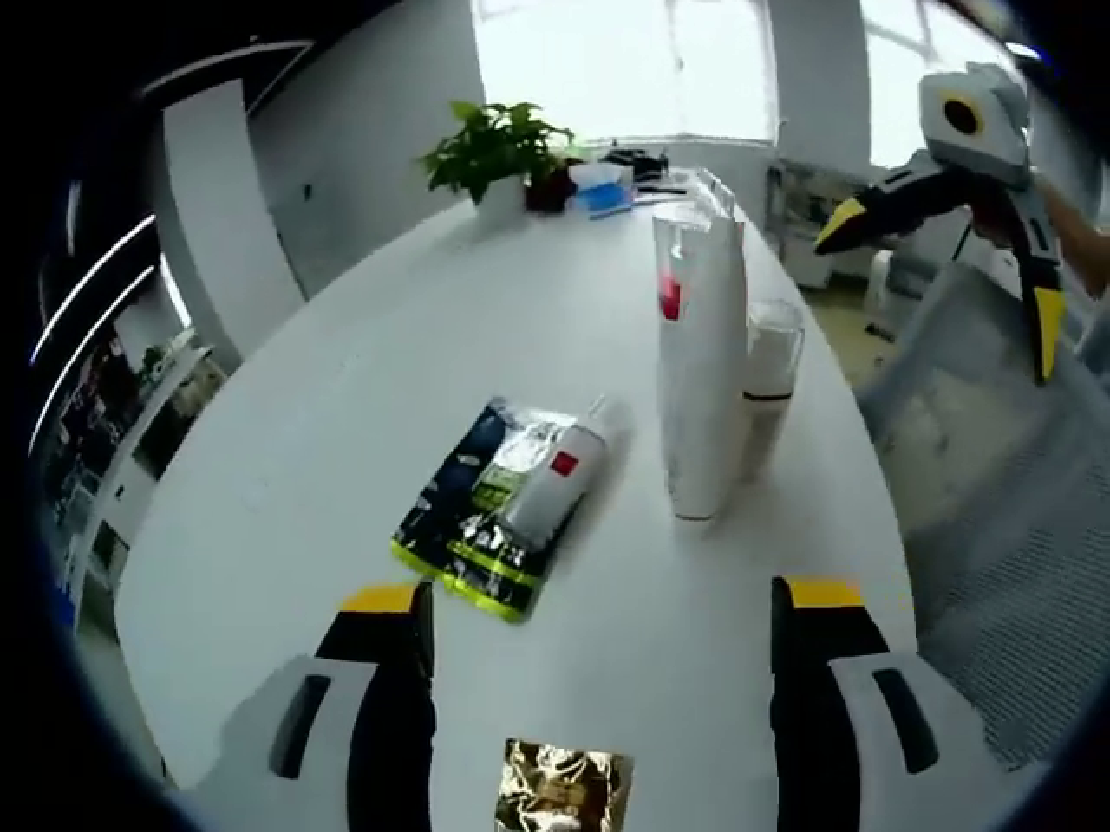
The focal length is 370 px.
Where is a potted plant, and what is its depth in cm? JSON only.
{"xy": [498, 151], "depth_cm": 64.7}
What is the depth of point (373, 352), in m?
0.436
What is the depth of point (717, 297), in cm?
8.8
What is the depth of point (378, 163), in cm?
175.9
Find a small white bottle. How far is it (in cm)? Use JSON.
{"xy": [561, 481], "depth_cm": 21.6}
